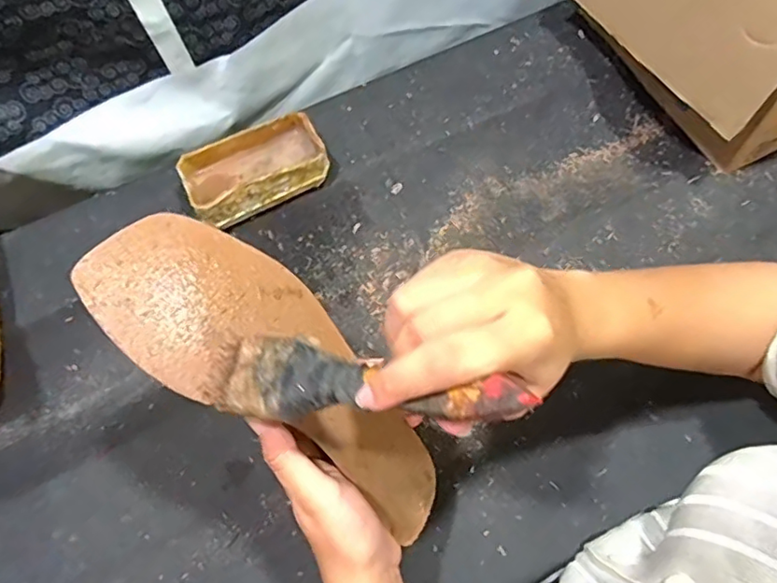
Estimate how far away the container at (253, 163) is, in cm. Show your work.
Endpoints: (188, 199), (323, 141)
Physical size ≈ 13.5 cm
Size in the image = √((323 − 188)² + (199 − 141)²) = 147 px
Focal length ≈ 570 px
Distance = focal length × physical size / size in the image = 570 × 13.5 / 147 = 52.3 cm
